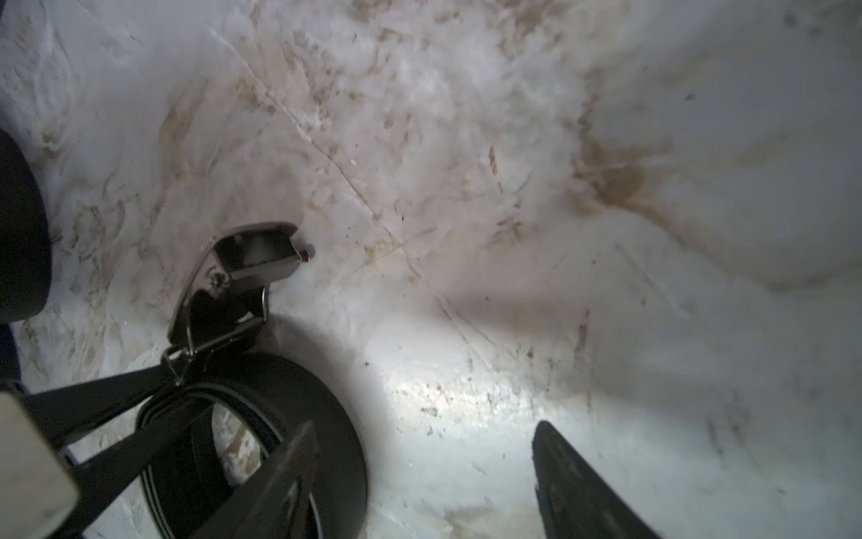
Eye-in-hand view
The separation between the fingertips and the coil at (335, 420) measures 2.8 inches.
